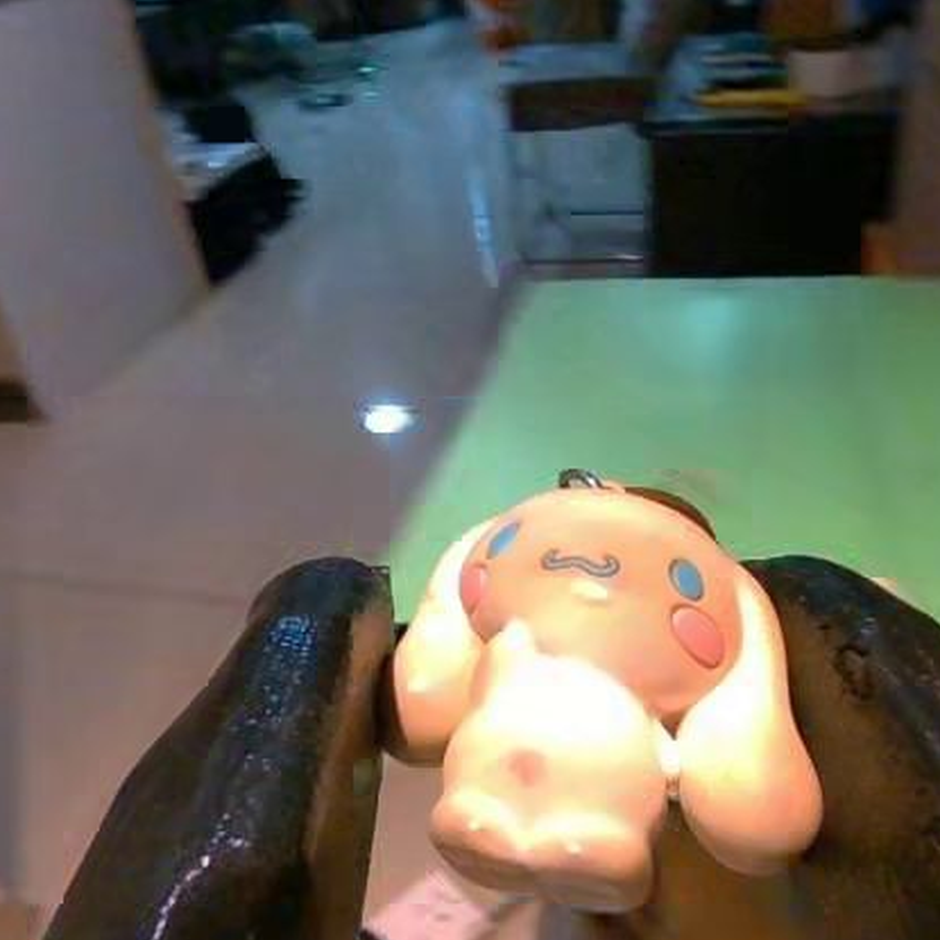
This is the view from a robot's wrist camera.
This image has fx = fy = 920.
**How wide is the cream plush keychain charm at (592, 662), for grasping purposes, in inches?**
Around 1.5 inches.

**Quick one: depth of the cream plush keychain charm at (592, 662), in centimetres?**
Around 8.1 centimetres.

